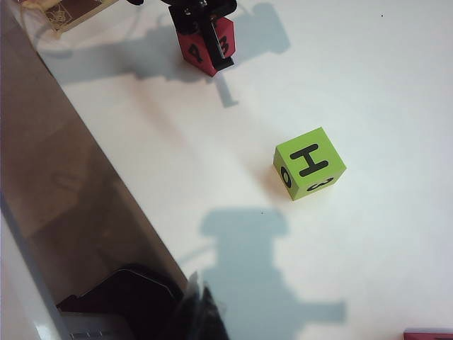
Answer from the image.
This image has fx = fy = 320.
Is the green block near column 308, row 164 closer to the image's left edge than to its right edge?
No.
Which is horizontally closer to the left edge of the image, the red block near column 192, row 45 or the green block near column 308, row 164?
The red block.
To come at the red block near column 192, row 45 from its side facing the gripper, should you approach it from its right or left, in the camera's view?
Right.
